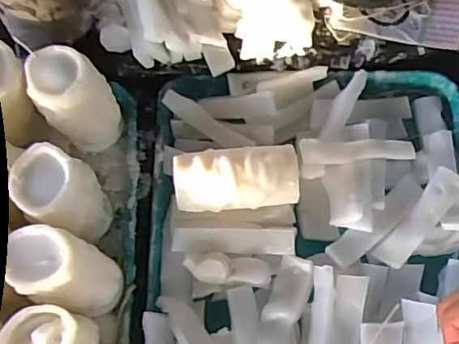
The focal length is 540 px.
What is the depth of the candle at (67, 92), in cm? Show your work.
Endpoints: (37, 50), (110, 147)
True size: about 12.4 cm
Size in pixels = sqrt((110 - 37)^2 + (147 - 50)^2) = 121 px
Distance = focal length * true size / size in pixels = 540 * 12.4 / 121 = 55.3 cm
